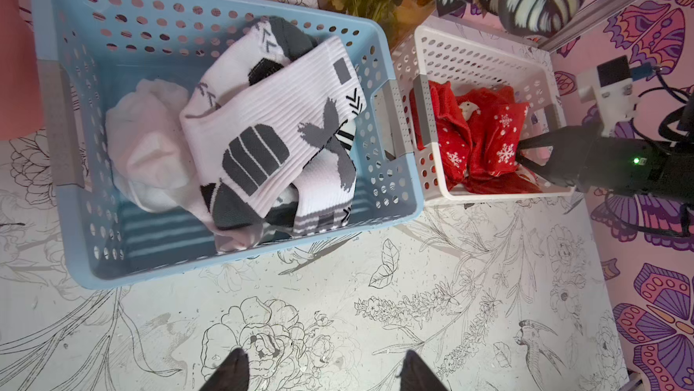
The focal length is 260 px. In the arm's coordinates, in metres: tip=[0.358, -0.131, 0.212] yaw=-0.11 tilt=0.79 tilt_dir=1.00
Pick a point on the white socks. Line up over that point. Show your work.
White socks: pixel (267, 147)
Going straight down, the gripper lands at: (246, 309)
Gap right in the image ≈ -0.002 m
Gap up in the image ≈ 0.132 m
Image right, in the arm's axes = (cos(yaw), sin(yaw)) = (cos(-0.11), sin(-0.11)) = (0.994, -0.110)
Image up, in the arm's axes = (-sin(yaw), cos(yaw)) = (0.110, 0.994)
Move = gap right × image right + gap up × image up = -0.002 × (0.994, -0.110) + 0.132 × (0.110, 0.994) = (0.013, 0.131) m
Goal = tip + move = (0.358, -0.131) + (0.013, 0.131) = (0.371, 0.000) m
Distance to move = √(0.013² + 0.131²) = 0.132 m
Already lined up (within 0.02 m)? 0.132 ≥ 0.02, so no
